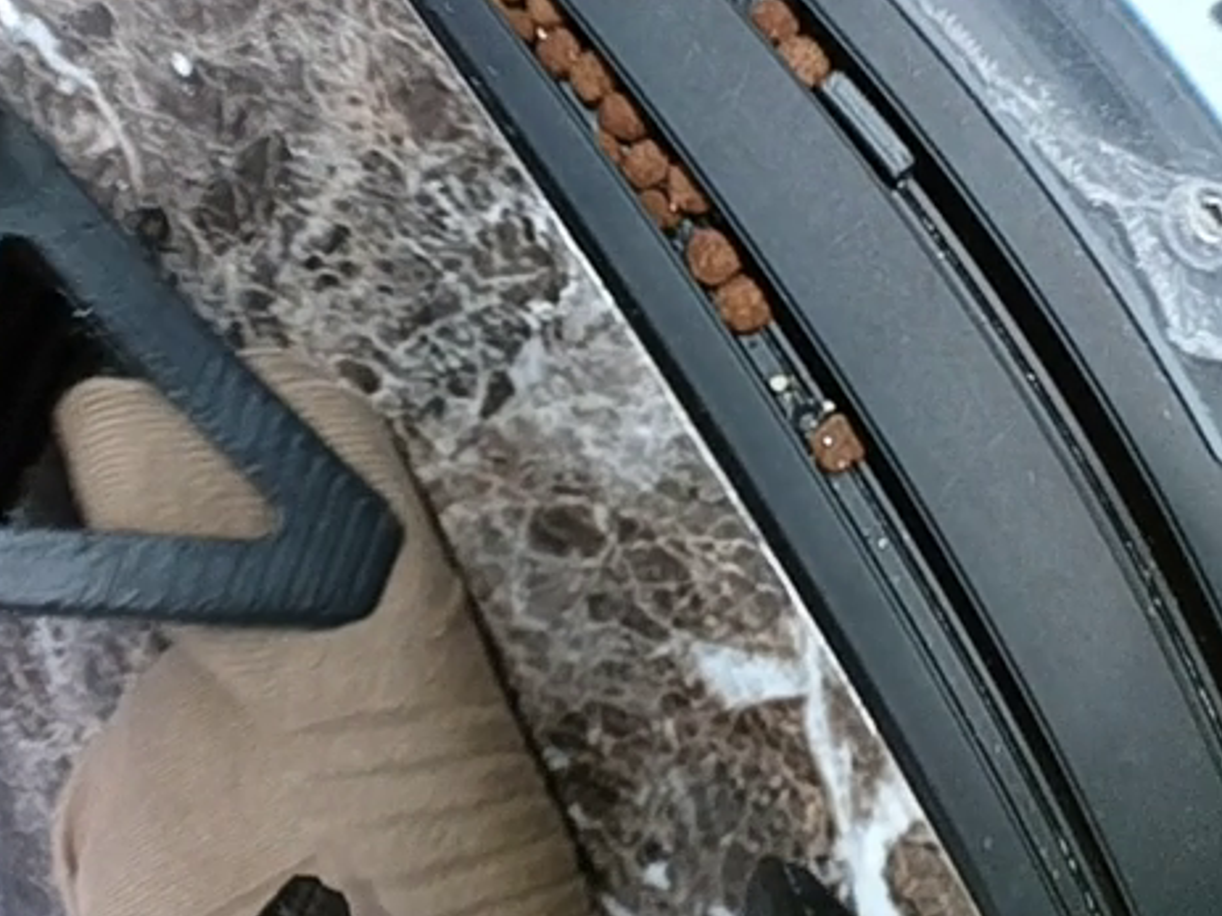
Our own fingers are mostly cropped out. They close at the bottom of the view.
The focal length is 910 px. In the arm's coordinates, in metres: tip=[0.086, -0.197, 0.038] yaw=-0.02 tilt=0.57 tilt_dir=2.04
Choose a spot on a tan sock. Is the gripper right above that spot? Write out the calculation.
Tan sock: at (354, 753)
Where the gripper would land: (612, 824)
Error right in the image: about -0.027 m
Error up in the image: about 0.015 m
Image right, in the arm's axes = (cos(yaw), sin(yaw)) = (cos(-0.02), sin(-0.02)) = (1.000, -0.020)
Image up, in the arm's axes = (-sin(yaw), cos(yaw)) = (0.020, 1.000)
Move = error right * image right + error up * image up = -0.027 * (1.000, -0.020) + 0.015 * (0.020, 1.000) = (-0.027, 0.016) m
New position = tip + move = (0.086, -0.197) + (-0.027, 0.016) = (0.059, -0.181) m
Length of the move = sqrt((-0.027)^2 + 0.016^2) = 0.031 m
Lined up (within 0.02 m)? 0.031 >= 0.02, so no
